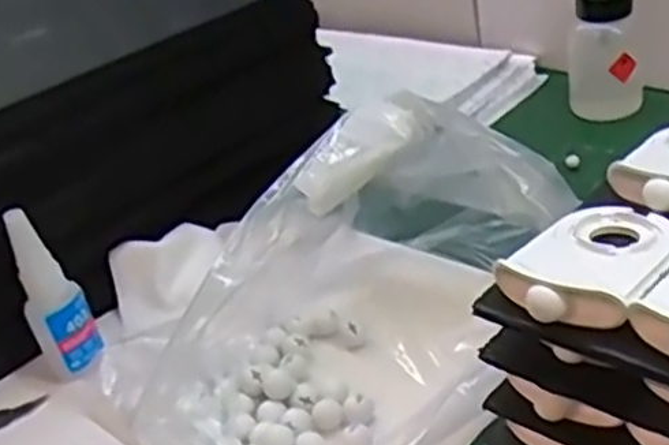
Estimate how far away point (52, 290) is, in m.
0.470
